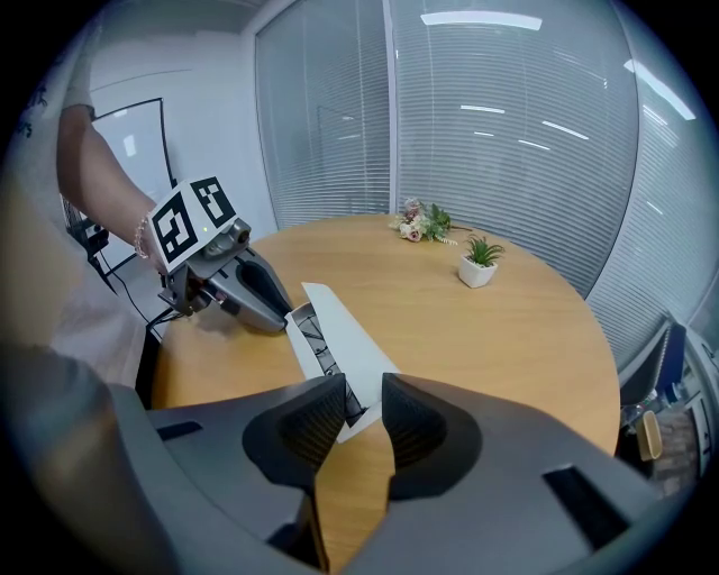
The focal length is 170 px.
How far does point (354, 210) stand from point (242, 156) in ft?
3.58

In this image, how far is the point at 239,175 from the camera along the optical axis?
1.04m

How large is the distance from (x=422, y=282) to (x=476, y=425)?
0.28 m

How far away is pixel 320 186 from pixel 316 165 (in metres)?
0.15

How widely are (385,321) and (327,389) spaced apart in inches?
6.03

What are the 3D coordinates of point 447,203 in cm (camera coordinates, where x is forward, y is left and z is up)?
(70.0, -40.8, 39.8)

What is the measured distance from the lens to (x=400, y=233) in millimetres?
543

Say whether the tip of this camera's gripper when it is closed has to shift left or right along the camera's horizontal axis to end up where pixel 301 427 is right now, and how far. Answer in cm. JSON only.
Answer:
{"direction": "left", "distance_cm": 1.8}

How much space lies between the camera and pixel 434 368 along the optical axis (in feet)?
0.54

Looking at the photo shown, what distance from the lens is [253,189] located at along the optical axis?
46.05 inches

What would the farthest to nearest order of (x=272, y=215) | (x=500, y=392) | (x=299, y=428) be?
(x=272, y=215) → (x=500, y=392) → (x=299, y=428)

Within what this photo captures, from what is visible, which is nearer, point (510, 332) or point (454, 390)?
point (454, 390)

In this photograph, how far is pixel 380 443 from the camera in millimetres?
110

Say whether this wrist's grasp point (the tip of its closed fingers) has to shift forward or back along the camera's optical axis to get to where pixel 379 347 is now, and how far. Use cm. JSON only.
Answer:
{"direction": "forward", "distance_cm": 8.7}

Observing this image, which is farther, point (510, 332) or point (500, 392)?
point (510, 332)

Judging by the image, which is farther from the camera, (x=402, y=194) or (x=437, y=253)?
(x=402, y=194)

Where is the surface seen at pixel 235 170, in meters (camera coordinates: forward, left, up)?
(1.000, 0.998, 0.939)

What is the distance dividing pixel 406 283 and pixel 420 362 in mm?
157

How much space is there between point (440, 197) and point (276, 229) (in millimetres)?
1432

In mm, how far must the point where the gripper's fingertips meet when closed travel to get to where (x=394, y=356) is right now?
92

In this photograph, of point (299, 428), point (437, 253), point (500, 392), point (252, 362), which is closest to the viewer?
point (299, 428)

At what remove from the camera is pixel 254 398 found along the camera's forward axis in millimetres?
60

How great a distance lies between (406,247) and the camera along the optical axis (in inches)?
17.32

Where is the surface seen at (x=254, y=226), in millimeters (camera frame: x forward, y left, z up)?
(1294, 932, 542)

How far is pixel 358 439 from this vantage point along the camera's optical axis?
11.4 centimetres

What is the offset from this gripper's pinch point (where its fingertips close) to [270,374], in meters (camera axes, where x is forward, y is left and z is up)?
(0.059, 0.095, -0.044)

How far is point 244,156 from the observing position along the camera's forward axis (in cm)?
100.9
